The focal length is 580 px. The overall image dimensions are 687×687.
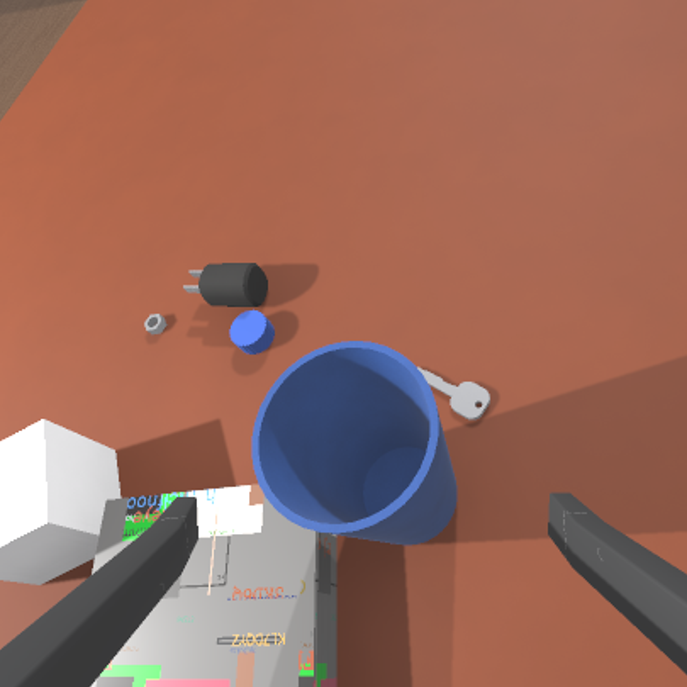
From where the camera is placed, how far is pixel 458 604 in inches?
10.69

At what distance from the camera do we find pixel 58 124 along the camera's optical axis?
0.598 m

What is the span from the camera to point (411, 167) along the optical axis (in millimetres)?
403

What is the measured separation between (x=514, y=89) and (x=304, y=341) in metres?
0.235

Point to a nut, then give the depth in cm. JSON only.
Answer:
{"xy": [153, 321], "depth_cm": 41.7}

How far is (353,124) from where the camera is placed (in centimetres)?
44.3

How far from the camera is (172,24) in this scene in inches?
24.18

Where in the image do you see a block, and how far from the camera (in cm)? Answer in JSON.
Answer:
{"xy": [31, 506], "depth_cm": 30.3}

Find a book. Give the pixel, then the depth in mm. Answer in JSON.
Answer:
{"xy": [216, 665], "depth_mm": 270}

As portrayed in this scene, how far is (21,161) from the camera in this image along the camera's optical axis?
0.589 metres

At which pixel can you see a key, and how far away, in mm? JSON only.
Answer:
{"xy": [462, 396], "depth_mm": 312}

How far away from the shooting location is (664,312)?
0.978 feet

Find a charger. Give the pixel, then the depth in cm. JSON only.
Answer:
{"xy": [231, 284], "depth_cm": 37.2}

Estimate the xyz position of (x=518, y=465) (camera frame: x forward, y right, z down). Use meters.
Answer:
(0.290, 0.087, 0.061)

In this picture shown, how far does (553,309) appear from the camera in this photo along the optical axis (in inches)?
12.59

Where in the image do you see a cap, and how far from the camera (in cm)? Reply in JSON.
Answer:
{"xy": [251, 333], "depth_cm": 36.8}

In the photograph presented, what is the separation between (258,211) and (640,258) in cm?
26.3

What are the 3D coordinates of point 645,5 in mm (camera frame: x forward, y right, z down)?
(396, 212, -238)
